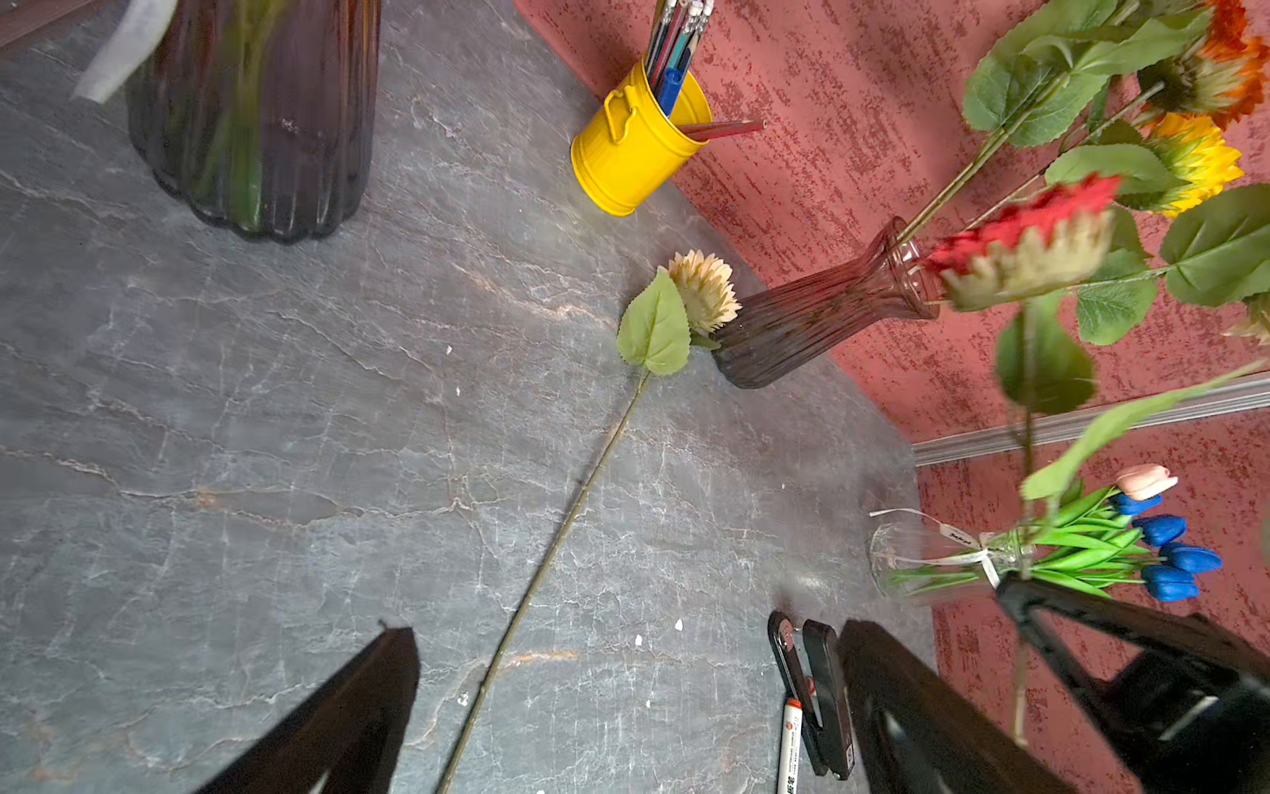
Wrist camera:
Counting the dark ribbed vase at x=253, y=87 and the cream sunflower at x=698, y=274, how many lie further right in the image than the cream sunflower: one or none?
None
If the dark ribbed vase and the cream sunflower were towed in a line straight toward the camera, would the dark ribbed vase be in front?
Yes
A crop window starts centred on the image; to move it farther from the dark ribbed vase, should it slide left or right?
Right
If a cord tied at the lens exactly reached the dark ribbed vase, would it be too short for the cream sunflower?
Yes
